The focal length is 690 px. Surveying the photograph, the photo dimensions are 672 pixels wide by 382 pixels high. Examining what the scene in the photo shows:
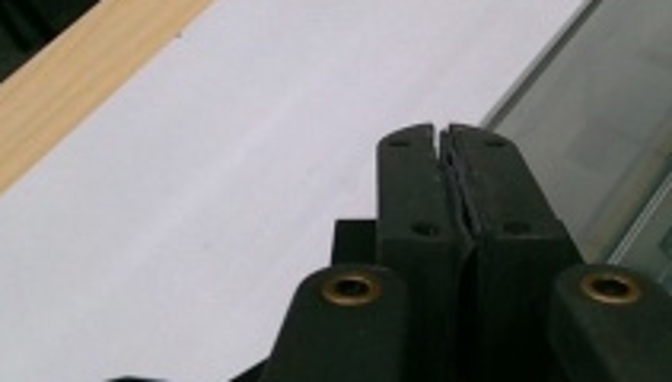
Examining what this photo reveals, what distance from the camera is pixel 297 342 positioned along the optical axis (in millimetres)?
67

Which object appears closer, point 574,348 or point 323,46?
point 574,348

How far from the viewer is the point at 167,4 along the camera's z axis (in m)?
0.426

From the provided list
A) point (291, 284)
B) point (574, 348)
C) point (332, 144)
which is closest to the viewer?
point (574, 348)

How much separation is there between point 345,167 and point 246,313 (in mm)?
74

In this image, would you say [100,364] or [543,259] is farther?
[100,364]

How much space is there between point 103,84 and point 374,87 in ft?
0.554

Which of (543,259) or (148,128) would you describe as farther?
(148,128)

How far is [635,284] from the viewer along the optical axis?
0.072m

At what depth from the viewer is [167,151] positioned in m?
0.329

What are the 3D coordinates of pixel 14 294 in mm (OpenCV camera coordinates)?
(-135, 44, 305)

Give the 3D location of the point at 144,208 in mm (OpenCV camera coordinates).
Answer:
(-84, 8, 314)

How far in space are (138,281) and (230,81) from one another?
4.28 inches

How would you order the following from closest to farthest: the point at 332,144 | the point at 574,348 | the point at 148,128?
the point at 574,348 → the point at 332,144 → the point at 148,128

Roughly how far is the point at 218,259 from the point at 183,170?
0.053 metres

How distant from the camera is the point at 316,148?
0.307 meters

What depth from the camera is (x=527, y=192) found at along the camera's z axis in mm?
92

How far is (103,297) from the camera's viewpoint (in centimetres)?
29.3

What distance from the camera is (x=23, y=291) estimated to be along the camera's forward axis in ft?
0.999

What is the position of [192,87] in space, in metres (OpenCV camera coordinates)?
(-0.070, -0.051, 0.348)

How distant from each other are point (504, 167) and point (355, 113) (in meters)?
0.215

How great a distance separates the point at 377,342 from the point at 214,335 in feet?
0.697

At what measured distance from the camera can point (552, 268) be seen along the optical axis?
0.082 metres
